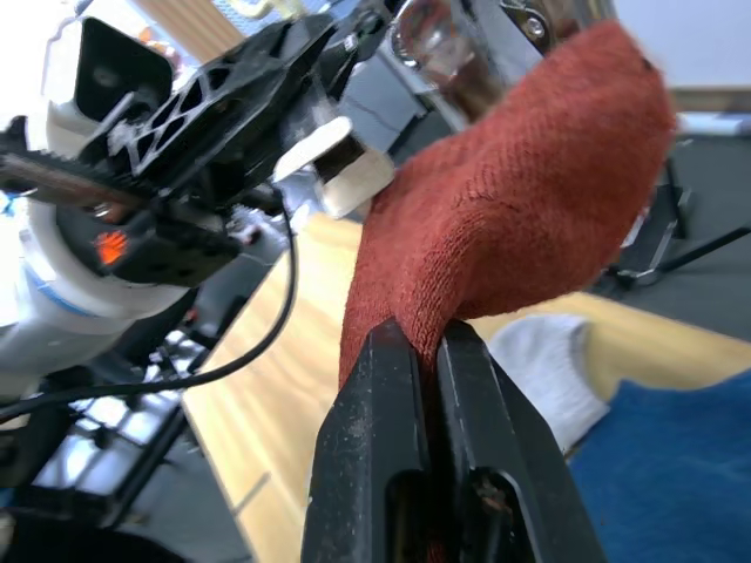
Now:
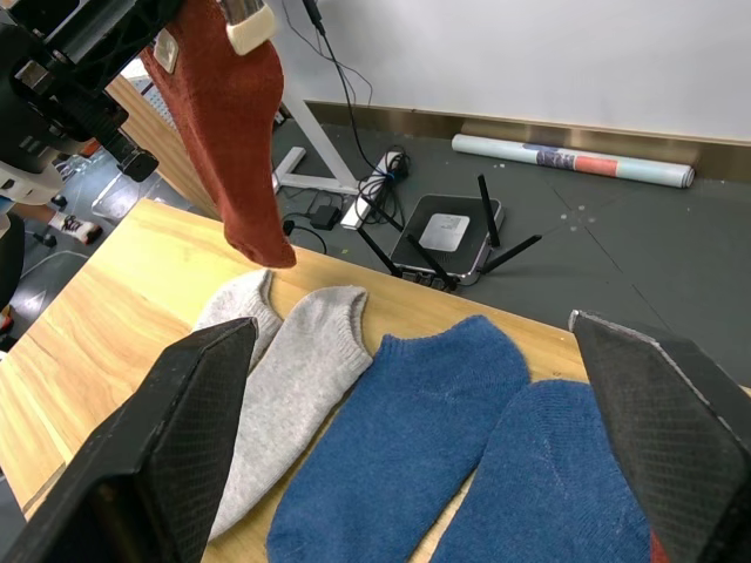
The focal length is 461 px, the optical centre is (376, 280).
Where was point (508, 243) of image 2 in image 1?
[700, 235]
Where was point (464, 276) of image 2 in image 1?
[641, 274]
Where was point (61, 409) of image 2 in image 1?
[259, 420]
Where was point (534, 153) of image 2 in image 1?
[734, 123]
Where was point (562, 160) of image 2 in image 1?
out of view
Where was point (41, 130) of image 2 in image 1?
moved
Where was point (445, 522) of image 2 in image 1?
out of view
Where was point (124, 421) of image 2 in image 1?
on the gripper
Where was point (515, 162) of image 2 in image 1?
[708, 137]
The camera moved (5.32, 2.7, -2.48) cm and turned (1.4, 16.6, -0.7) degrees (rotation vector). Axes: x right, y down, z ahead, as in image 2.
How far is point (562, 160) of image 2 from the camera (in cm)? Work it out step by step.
Same point in image 1: out of view, so can't triangulate
Depth ~ 111.6 cm
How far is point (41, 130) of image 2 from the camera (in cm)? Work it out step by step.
Same point in image 1: it moved, so can't triangulate
Depth ~ 18.9 cm
